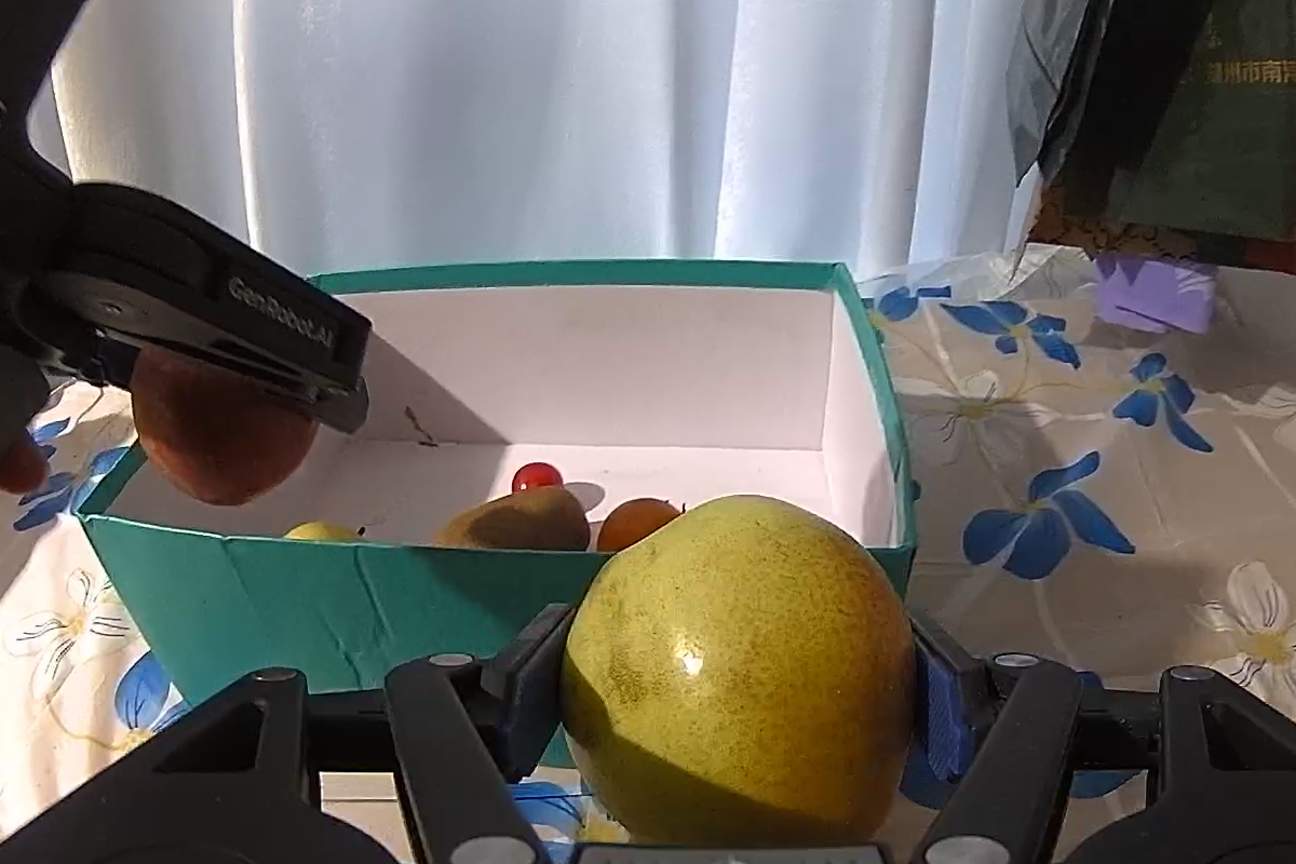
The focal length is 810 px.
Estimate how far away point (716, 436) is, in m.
0.43
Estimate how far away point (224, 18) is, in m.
0.39
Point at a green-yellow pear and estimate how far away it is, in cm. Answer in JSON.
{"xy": [736, 684], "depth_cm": 9.8}
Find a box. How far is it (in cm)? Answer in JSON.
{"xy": [682, 381], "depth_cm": 41.4}
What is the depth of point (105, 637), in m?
0.29
